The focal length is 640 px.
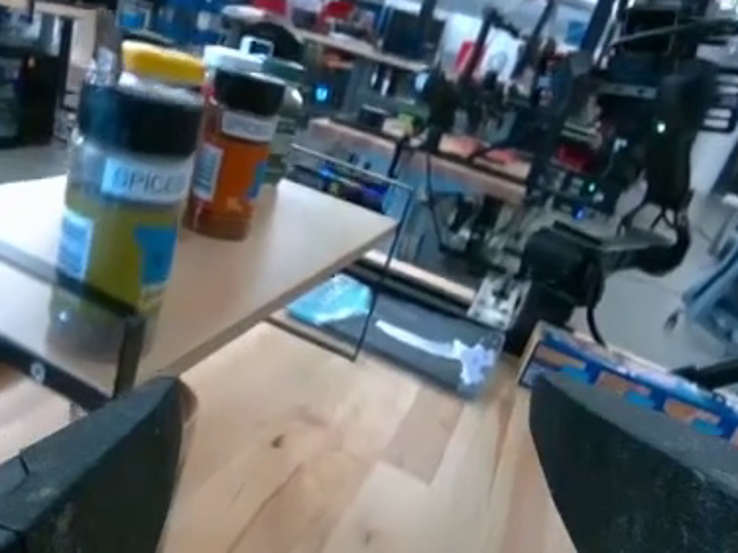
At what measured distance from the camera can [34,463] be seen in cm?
7.0

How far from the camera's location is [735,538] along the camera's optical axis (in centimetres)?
6.6

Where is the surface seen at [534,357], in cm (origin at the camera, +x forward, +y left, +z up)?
(70.1, -17.3, -8.6)

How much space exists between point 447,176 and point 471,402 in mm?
1845

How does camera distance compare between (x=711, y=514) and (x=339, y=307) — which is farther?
(x=339, y=307)

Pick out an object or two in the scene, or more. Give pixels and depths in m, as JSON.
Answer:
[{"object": "dark-topped jar", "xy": [126, 189], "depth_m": 0.218}]

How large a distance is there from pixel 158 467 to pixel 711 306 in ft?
8.891

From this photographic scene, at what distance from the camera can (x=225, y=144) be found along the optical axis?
0.391 meters

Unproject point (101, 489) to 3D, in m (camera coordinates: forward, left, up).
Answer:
(0.072, 0.032, -0.025)

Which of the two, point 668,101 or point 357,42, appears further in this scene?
point 357,42

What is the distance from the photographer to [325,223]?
1.723 ft

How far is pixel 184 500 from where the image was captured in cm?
39.1

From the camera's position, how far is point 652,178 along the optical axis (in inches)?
26.54

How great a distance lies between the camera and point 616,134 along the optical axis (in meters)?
0.667

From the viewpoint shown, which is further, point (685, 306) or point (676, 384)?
point (685, 306)

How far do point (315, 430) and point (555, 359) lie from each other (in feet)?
0.994

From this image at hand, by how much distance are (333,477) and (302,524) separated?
0.060 m

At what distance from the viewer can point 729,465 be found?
7.3 cm
